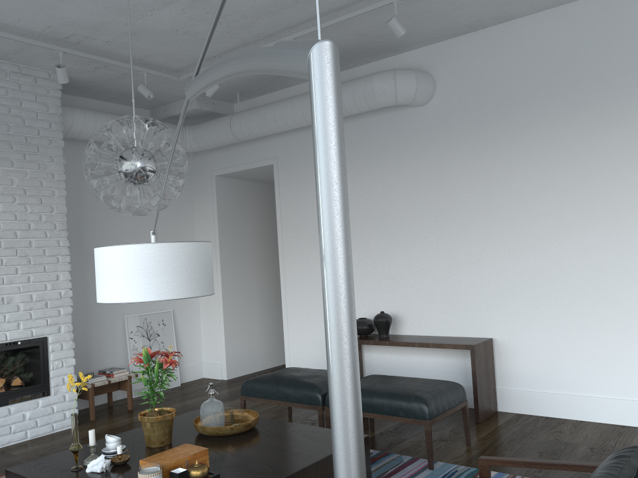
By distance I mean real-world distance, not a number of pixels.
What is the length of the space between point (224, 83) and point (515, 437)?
13.9 feet

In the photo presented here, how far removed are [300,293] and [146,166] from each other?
345 centimetres

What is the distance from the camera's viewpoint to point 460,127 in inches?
202

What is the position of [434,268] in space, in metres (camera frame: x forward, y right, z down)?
(5.30, 1.04, 0.27)

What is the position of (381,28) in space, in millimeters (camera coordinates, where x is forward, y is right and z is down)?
(4849, 509, -1725)

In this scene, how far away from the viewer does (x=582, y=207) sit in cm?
453

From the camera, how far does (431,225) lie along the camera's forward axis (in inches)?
209

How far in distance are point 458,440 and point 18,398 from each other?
364cm

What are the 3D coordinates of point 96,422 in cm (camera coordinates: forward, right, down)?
(538, -204, 168)

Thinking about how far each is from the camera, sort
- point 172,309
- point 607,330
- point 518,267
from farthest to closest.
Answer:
point 172,309 > point 518,267 > point 607,330

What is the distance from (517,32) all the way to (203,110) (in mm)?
3365

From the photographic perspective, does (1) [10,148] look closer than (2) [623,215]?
No

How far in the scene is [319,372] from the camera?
4659 millimetres

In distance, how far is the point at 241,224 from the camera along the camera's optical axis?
7.36 metres

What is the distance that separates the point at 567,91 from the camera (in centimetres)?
459

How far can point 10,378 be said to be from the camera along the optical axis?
4.87 m

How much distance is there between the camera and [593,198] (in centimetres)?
448

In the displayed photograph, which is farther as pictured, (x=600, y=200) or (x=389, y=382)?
(x=600, y=200)

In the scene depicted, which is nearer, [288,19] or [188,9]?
[188,9]

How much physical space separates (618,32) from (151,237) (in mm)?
3865

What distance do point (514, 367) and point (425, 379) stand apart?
1.11m

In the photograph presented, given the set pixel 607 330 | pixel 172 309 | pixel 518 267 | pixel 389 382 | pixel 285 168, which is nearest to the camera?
pixel 389 382

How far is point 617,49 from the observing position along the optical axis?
172 inches
